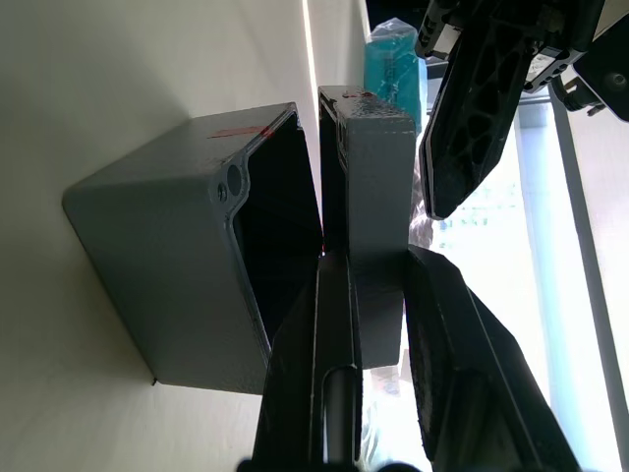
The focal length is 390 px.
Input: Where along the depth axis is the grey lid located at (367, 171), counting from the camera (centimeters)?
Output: 8.3
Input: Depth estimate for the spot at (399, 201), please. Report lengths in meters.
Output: 0.087
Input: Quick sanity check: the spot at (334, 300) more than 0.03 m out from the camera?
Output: yes
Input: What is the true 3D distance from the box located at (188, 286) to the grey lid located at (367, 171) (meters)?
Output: 0.050
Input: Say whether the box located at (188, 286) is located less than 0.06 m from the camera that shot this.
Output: no
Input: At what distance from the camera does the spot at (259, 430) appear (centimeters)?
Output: 5.7
